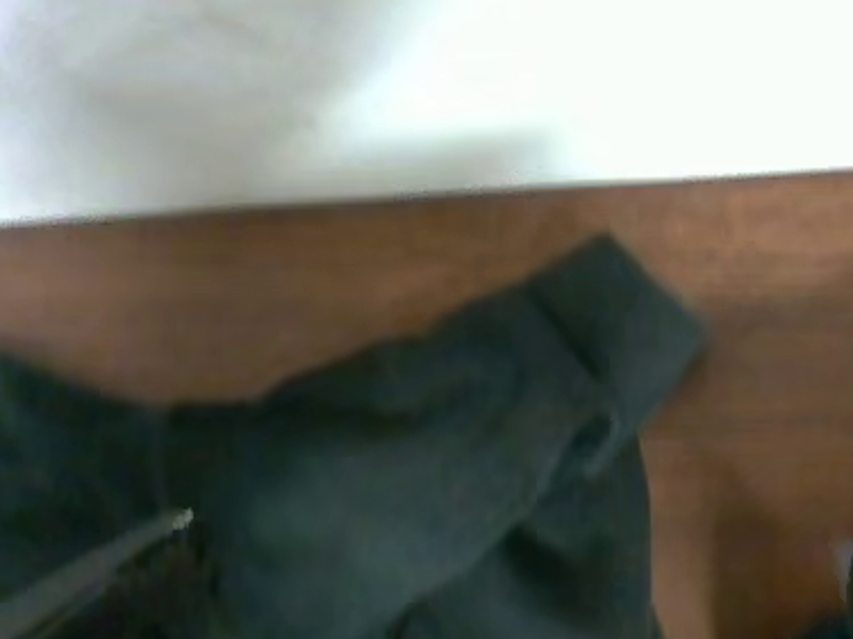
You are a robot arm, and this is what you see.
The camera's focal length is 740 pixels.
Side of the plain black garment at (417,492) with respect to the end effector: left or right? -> left
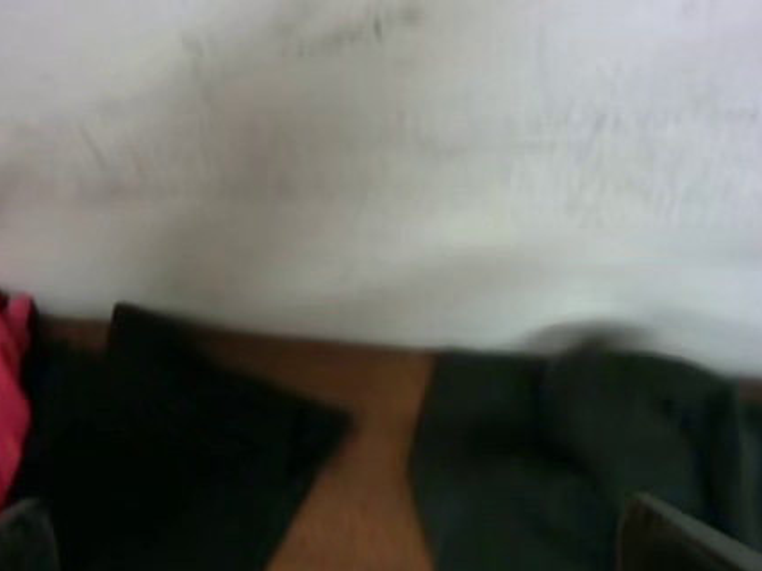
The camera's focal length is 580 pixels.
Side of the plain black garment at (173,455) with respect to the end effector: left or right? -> left
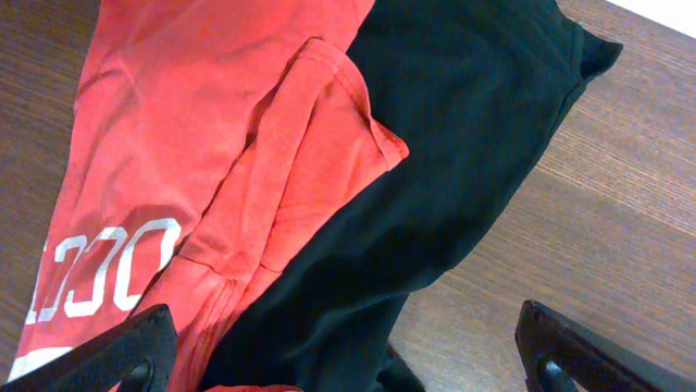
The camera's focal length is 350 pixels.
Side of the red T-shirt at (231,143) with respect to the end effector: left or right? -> left
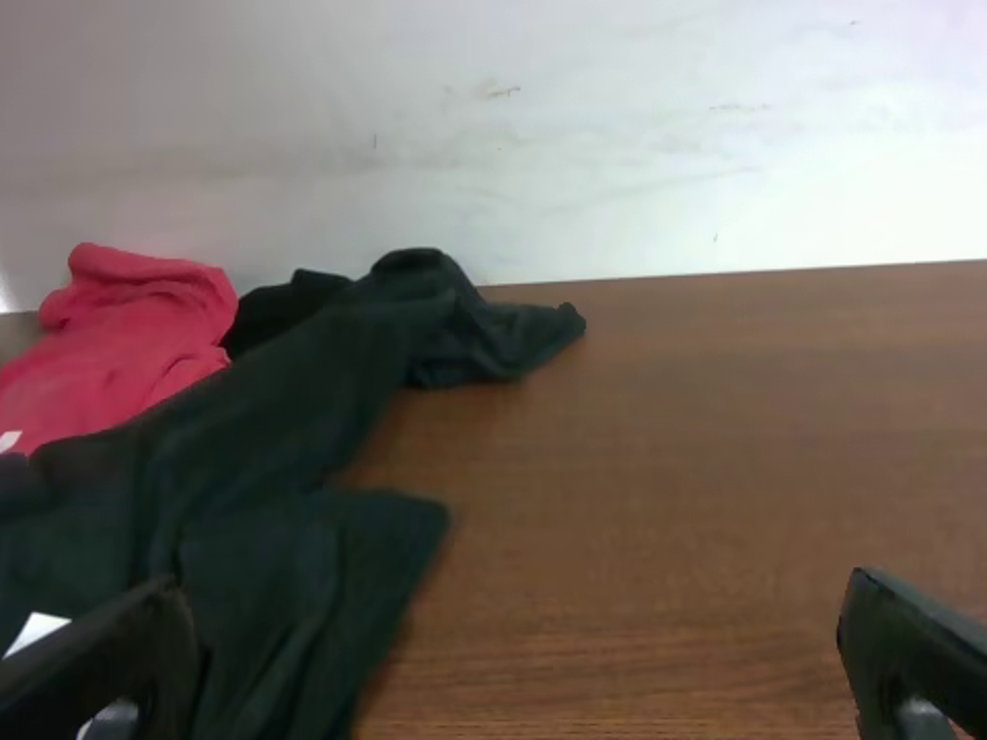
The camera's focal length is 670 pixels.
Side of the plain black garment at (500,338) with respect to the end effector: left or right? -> left
